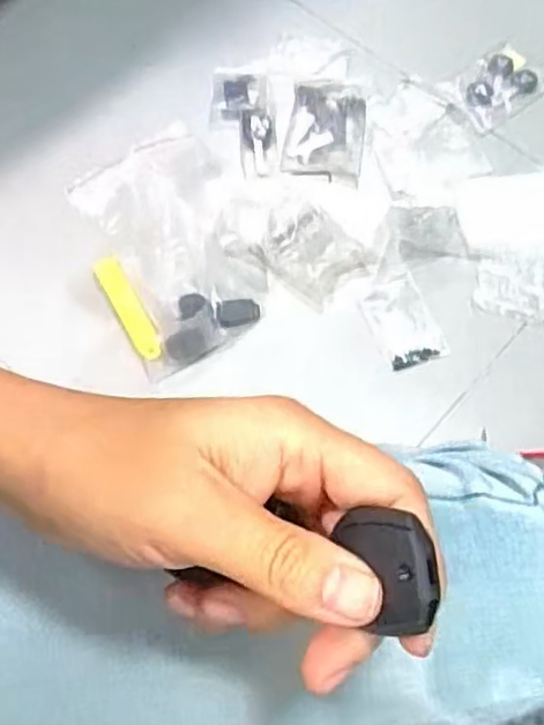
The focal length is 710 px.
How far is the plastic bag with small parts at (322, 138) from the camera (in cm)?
83.0
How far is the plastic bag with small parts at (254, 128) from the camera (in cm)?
84.1
